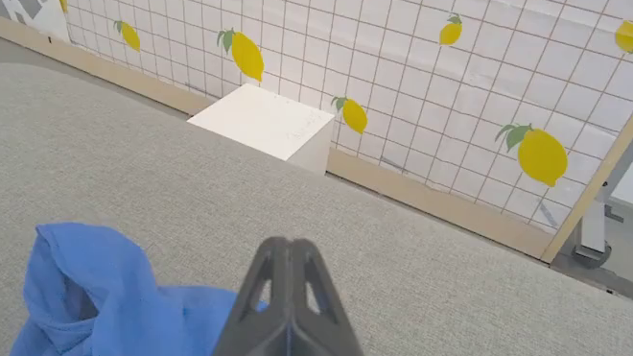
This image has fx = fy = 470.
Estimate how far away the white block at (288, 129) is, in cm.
87.4
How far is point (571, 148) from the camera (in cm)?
68.5
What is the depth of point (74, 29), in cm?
116.0
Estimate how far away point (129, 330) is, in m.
0.20
